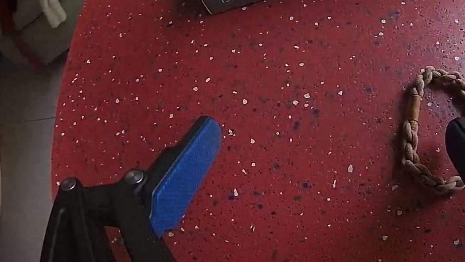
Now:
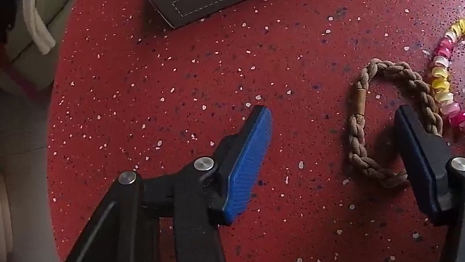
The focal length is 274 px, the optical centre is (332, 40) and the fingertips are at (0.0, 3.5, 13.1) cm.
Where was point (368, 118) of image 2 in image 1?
[420, 125]
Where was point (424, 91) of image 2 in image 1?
out of view
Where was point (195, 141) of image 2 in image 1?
[232, 138]
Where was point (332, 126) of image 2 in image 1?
[384, 131]
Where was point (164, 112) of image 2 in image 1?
[197, 102]
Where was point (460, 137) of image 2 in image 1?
out of view
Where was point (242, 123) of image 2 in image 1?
[287, 121]
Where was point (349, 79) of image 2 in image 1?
[401, 84]
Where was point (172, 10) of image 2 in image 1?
out of view
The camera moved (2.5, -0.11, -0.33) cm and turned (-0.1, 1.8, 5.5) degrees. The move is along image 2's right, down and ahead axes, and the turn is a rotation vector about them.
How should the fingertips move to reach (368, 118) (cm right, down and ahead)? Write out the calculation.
In image 1: (420, 125)
Lens distortion: too large to triangulate
Estimated depth ≈ 12.8 cm
Right of the camera ≈ 1.7 cm
Down from the camera ≈ 3.8 cm
Offset = (right, down, depth) − fingertips = (1.7, 3.8, 12.8) − (0.0, 3.5, 13.1) = (1.7, 0.3, -0.3) cm
Between the fingers? yes
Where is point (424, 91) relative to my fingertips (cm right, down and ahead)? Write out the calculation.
In image 1: out of view, so can't triangulate
Estimated depth ≈ 12.6 cm
Right of the camera ≈ 4.5 cm
Down from the camera ≈ 2.5 cm
Offset = (right, down, depth) − fingertips = (4.5, 2.5, 12.6) − (0.0, 3.5, 13.1) = (4.5, -1.0, -0.5) cm
Between the fingers? maybe
